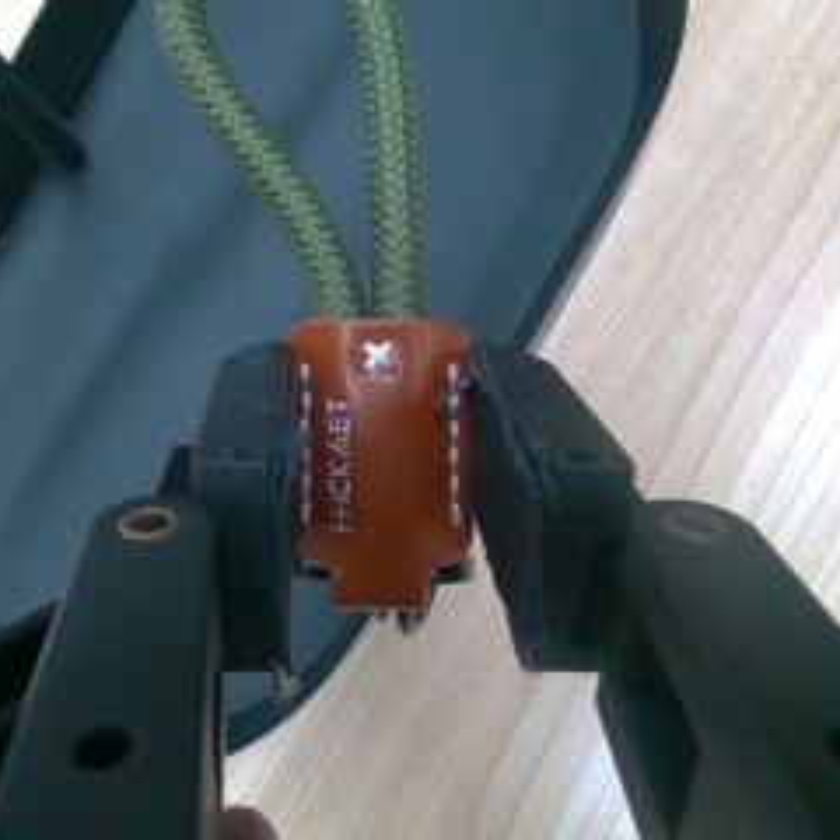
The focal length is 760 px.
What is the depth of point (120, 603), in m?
0.065
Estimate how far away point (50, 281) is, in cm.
22.6
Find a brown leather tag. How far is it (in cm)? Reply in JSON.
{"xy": [379, 411], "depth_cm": 9.9}
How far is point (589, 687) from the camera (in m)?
0.216
